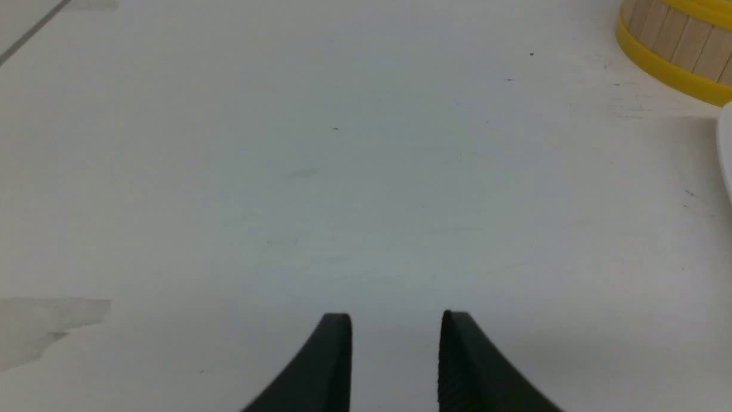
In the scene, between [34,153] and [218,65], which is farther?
[218,65]

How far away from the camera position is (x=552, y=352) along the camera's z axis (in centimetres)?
24.1

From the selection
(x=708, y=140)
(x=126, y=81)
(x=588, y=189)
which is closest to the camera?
(x=588, y=189)

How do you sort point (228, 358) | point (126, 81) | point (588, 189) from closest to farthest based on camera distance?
point (228, 358) → point (588, 189) → point (126, 81)

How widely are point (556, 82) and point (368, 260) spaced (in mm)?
229

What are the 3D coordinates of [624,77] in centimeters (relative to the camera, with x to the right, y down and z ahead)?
(20.0, -9.9, 41.4)

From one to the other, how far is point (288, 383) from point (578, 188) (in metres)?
0.28

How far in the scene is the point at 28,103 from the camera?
38.4 cm

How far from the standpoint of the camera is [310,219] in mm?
302

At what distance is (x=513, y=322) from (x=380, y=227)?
0.288ft

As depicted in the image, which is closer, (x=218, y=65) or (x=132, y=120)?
(x=132, y=120)

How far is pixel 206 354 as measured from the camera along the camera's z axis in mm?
241

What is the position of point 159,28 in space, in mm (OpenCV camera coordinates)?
(-176, -152, 467)

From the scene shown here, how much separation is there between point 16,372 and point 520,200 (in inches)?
10.43

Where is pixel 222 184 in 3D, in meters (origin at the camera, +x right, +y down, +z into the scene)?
(-0.086, -0.013, 0.323)

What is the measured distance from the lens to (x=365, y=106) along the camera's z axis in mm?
385

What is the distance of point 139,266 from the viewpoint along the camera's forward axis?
27.8cm

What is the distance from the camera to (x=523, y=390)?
83mm

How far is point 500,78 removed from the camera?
0.41 metres

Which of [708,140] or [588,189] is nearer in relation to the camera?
[588,189]

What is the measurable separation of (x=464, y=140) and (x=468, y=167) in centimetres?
2.8

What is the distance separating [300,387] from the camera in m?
0.08

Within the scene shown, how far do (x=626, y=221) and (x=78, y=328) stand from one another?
0.29 m
